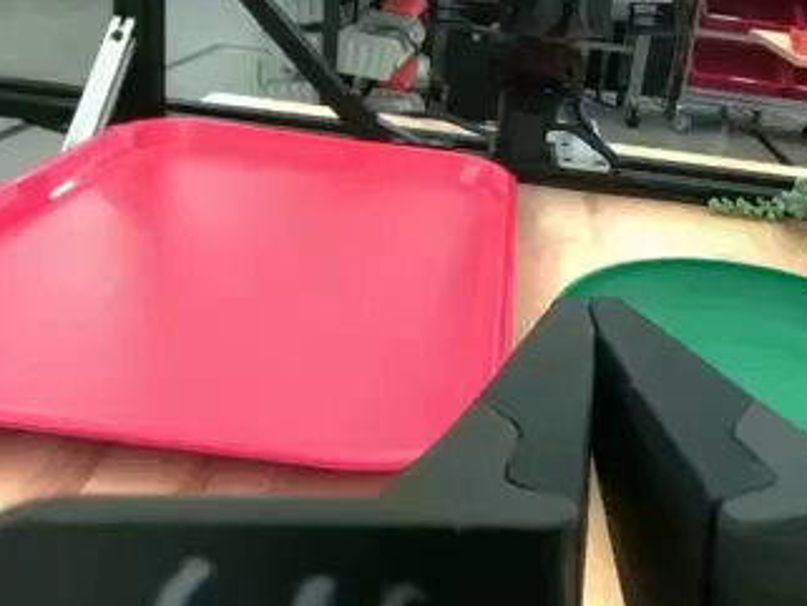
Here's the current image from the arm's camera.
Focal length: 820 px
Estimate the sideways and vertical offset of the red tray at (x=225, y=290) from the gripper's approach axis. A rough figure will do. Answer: 18 centimetres to the left, 17 centimetres down
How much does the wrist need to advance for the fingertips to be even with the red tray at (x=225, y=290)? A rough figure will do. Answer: about 34 centimetres
